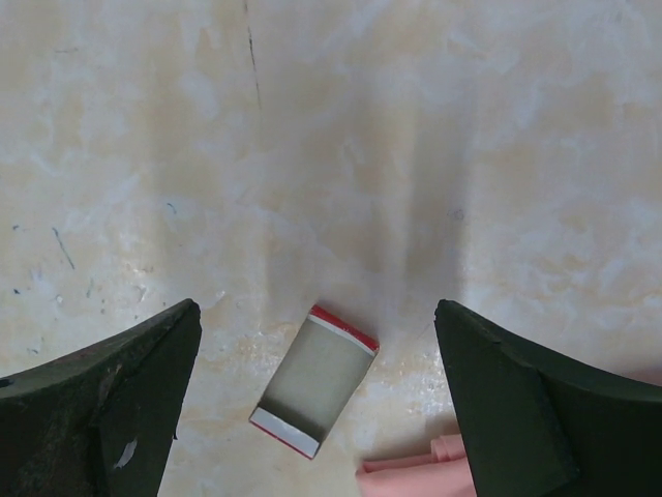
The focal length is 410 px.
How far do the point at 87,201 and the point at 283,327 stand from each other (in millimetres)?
121

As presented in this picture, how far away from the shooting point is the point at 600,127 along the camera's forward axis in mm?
176

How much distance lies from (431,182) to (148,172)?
0.456 feet

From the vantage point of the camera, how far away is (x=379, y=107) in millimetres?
185

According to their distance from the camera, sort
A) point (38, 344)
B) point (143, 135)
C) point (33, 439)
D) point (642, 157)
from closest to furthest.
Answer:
point (33, 439) < point (642, 157) < point (143, 135) < point (38, 344)

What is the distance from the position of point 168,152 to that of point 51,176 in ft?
0.22

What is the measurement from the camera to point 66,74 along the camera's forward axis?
0.660 ft

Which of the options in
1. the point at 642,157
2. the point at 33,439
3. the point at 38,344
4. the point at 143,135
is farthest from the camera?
the point at 38,344

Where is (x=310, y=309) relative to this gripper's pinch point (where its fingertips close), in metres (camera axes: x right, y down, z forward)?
(-0.006, 0.008, 0.051)

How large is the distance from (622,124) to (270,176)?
6.24 inches

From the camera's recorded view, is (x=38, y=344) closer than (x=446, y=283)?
No

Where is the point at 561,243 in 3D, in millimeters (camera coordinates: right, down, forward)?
(105, -4, 183)

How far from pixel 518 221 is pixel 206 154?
15.1 centimetres

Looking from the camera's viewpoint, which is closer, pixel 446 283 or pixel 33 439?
pixel 33 439

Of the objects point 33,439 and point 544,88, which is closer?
point 33,439

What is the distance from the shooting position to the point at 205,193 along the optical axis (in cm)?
20.0

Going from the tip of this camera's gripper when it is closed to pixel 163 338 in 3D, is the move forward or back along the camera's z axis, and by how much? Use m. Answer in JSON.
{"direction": "back", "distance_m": 0.036}

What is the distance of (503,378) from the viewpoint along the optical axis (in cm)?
9.5

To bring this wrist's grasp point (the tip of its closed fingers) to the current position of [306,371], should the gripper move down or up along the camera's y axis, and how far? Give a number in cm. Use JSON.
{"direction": "down", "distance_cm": 4.0}

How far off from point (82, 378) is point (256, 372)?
0.14m

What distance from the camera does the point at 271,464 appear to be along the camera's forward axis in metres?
0.21

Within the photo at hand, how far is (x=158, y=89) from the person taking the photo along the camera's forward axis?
19.7 centimetres

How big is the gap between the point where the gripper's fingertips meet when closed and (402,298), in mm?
60

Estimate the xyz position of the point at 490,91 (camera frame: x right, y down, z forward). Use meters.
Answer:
(0.071, -0.071, 0.179)

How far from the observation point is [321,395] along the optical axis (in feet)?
0.67

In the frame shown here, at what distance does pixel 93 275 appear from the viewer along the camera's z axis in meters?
0.21

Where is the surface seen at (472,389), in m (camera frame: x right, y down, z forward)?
(0.040, 0.039, 0.114)
